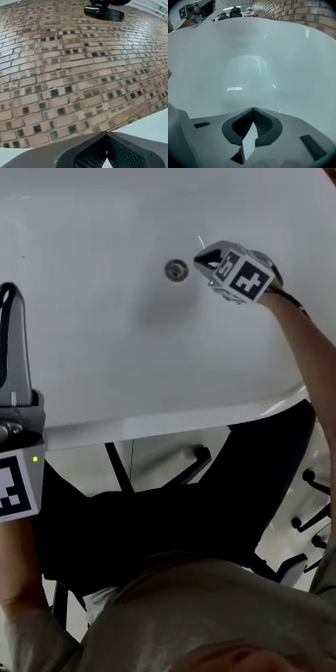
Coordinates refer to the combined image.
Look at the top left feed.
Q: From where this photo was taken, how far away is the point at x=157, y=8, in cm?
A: 156.7 centimetres
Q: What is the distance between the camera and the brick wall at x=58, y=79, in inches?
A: 24.0 inches
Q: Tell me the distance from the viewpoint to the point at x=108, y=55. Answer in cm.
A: 74.3 centimetres
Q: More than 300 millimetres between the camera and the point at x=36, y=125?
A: yes
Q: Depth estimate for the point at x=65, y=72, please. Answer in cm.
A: 63.4 centimetres
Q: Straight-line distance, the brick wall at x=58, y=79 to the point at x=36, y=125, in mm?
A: 316 millimetres
